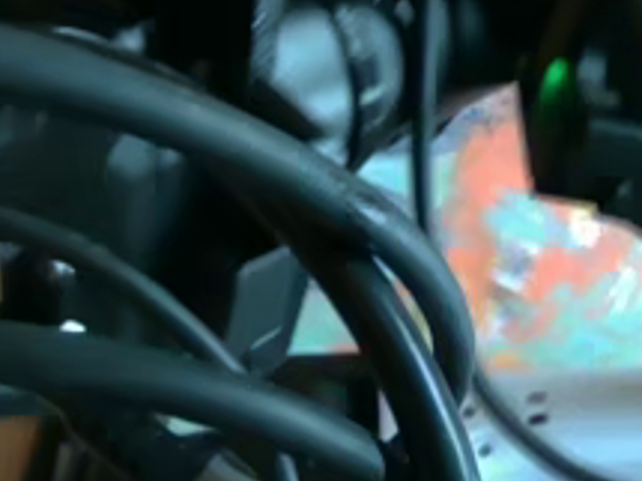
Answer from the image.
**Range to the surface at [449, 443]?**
86 mm

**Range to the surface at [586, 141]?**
226 mm

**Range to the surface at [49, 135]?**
152 mm

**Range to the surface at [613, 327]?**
1213 mm

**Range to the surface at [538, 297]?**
1186 mm

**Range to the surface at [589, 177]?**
236 mm

